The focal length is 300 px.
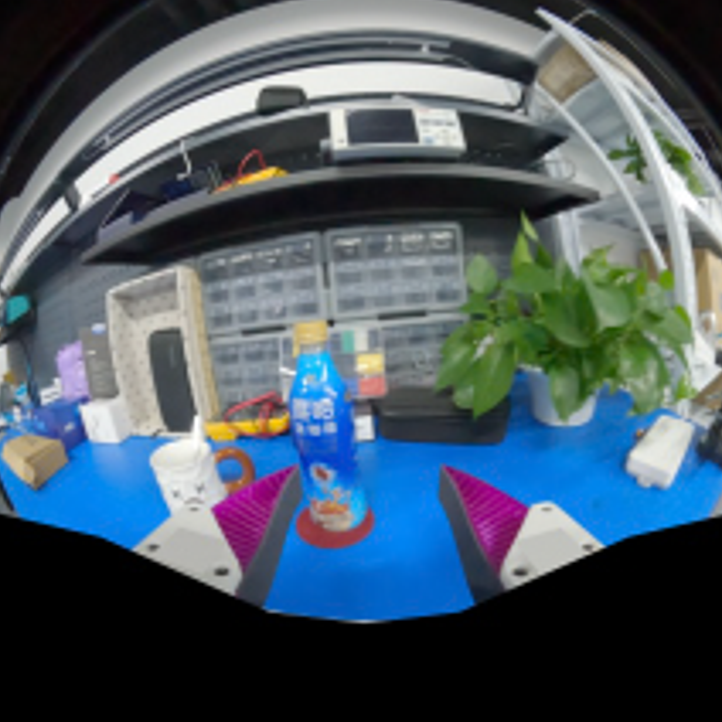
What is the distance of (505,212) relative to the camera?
2.141 ft

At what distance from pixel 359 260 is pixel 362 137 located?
25.2cm

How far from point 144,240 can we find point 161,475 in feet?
1.75

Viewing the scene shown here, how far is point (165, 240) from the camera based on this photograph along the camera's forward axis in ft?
1.80

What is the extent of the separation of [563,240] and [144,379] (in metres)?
1.22

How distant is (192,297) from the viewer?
0.53m

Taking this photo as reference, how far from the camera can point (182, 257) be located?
0.71m

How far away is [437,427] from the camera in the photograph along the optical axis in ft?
1.48

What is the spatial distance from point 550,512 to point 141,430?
76.8cm

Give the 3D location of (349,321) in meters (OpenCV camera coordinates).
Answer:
(-0.024, -0.078, 0.591)

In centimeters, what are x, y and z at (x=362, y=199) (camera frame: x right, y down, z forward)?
(0.2, -32.6, 53.8)

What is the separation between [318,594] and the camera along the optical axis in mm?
199

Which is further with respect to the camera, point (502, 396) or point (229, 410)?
point (229, 410)

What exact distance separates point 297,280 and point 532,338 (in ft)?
1.46

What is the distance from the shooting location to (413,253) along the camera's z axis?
56.4cm

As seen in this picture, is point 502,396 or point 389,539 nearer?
point 389,539

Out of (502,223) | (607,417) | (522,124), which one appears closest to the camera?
(607,417)

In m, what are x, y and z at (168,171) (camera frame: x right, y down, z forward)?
(-0.514, -0.493, 0.531)

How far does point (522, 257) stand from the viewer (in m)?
0.41

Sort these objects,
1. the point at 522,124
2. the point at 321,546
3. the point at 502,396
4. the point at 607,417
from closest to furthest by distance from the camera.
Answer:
the point at 321,546 < the point at 502,396 < the point at 607,417 < the point at 522,124

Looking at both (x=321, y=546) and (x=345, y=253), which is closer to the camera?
(x=321, y=546)

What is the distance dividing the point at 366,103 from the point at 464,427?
0.67 meters

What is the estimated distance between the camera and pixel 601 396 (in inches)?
19.83
